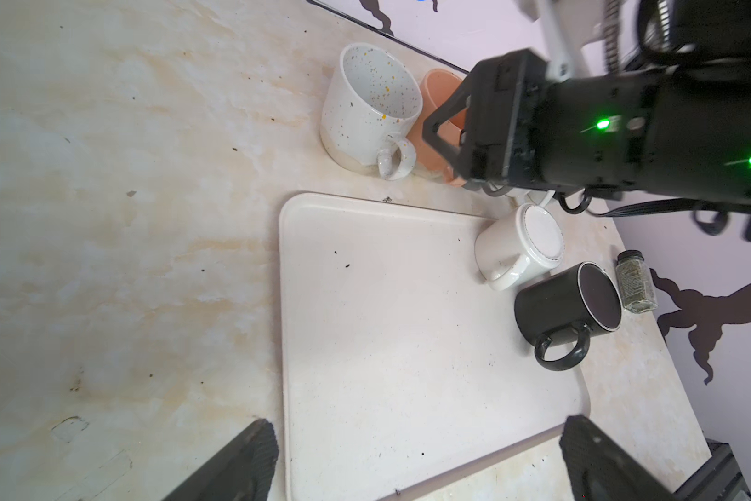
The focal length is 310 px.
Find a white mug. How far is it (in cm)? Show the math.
Position in the image: (521, 246)
Opposite edges: (477, 264), (559, 227)
Apparent size = √((559 - 477)² + (264 - 227)²) = 90 px
True size ≈ 10.9 cm
Distance from the camera = focal length · true size / apparent size = 310 · 10.9 / 90 = 37.5 cm
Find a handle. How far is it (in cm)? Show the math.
Position in the image: (399, 142)
Opposite edges: (385, 178), (406, 139)
Apparent size = √((406 - 385)² + (178 - 139)²) = 44 px
True size ≈ 4.6 cm
Distance from the camera = focal length · true size / apparent size = 310 · 4.6 / 44 = 32.4 cm
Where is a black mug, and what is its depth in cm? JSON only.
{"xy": [567, 309], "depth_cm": 35.3}
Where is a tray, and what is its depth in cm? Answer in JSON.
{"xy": [420, 394], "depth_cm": 30.5}
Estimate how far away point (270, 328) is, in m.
0.260
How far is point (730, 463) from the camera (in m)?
0.559
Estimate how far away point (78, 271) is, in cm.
21.1
